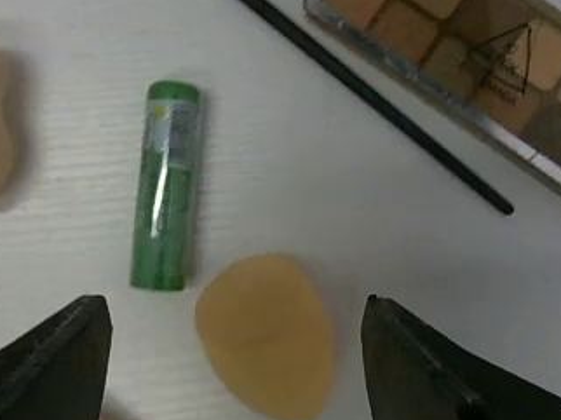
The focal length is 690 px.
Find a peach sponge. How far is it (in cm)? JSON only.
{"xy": [265, 335], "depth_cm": 20.3}
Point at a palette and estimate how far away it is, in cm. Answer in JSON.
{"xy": [506, 49], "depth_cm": 22.1}
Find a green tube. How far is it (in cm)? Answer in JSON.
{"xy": [166, 183], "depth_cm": 21.8}
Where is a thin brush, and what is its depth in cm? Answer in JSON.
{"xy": [326, 61], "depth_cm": 22.9}
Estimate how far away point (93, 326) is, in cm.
13.1
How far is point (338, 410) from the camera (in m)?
0.236
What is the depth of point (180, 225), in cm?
22.2
